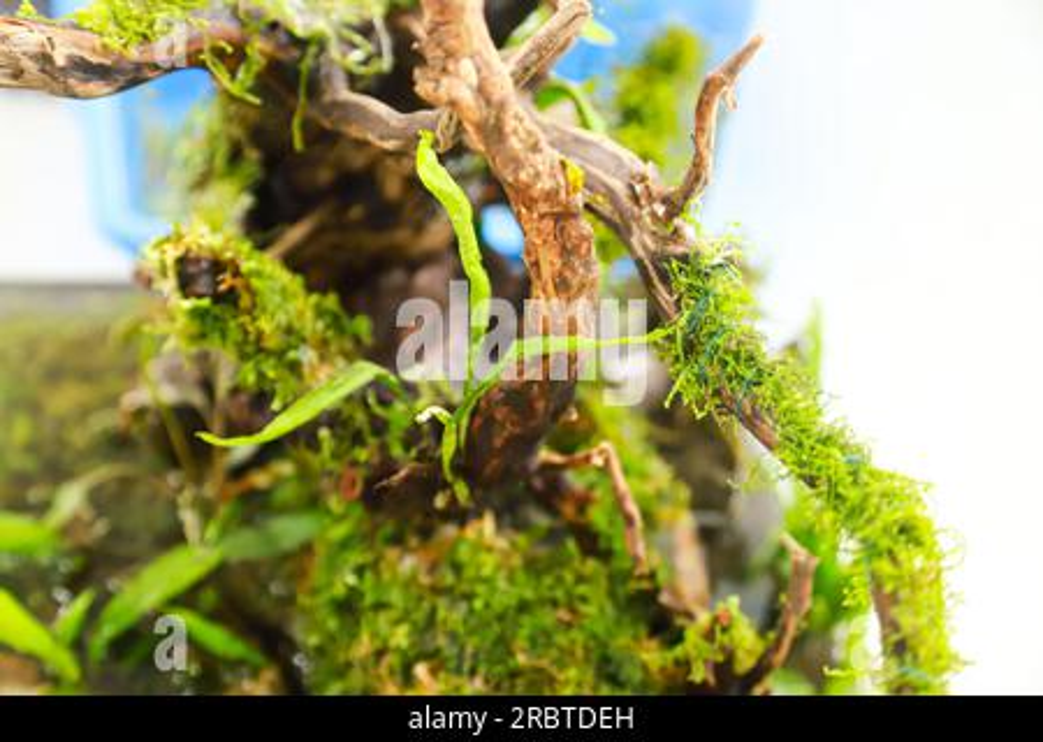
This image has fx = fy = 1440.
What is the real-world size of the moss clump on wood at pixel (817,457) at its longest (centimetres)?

Approximately 10.7cm

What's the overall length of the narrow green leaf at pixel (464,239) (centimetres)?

Approximately 5.0cm

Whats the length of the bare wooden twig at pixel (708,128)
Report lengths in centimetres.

Approximately 3.9cm

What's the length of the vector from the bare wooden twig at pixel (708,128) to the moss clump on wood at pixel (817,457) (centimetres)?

Approximately 8.0cm

